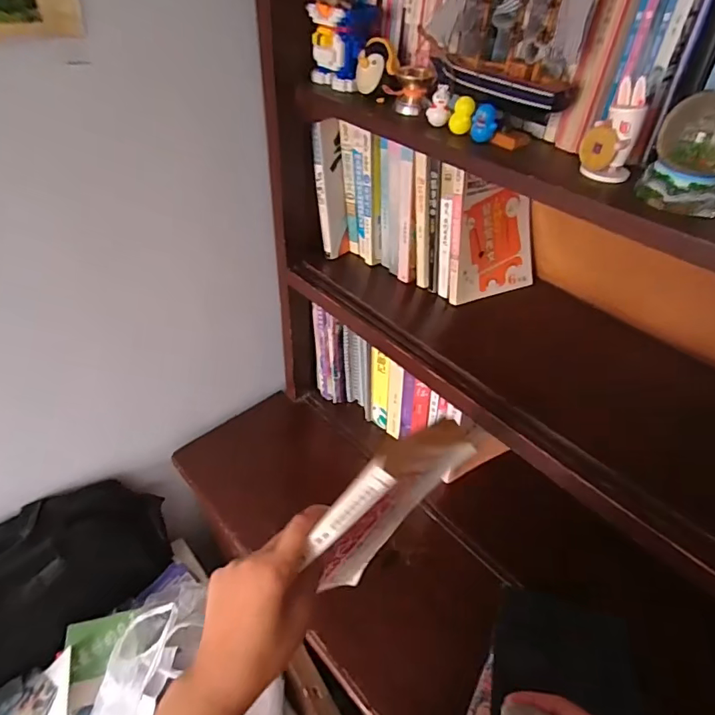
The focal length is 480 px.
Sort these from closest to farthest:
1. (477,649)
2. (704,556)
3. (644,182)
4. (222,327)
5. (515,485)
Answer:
(644,182) → (704,556) → (477,649) → (515,485) → (222,327)

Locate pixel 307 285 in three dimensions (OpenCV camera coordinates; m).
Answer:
(-0.075, -0.108, 0.714)

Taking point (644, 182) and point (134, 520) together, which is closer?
point (644, 182)

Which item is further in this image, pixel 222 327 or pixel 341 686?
pixel 222 327

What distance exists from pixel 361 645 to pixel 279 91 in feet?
2.48

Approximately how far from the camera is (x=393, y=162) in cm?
66.6

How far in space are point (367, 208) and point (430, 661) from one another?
2.207 feet

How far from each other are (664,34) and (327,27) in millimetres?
347

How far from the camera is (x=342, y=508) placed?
37.9 centimetres

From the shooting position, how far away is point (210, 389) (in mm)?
975

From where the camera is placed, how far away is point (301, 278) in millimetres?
727

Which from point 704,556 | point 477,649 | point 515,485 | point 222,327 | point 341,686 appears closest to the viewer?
point 704,556

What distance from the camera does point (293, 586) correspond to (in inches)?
14.85

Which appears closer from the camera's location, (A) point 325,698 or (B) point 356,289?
(A) point 325,698

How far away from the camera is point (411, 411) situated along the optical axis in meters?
0.81

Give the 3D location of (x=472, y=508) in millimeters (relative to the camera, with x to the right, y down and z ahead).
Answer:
(199, 262, 829)

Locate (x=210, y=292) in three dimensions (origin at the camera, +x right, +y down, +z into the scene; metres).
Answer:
(-0.279, -0.123, 0.907)

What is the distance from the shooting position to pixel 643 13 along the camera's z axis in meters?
0.39

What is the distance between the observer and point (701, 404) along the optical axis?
25.93 inches

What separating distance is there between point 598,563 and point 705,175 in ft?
1.95

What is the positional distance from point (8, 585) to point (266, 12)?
0.84 meters

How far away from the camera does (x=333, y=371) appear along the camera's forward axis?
923 mm

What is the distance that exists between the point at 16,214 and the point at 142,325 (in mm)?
265
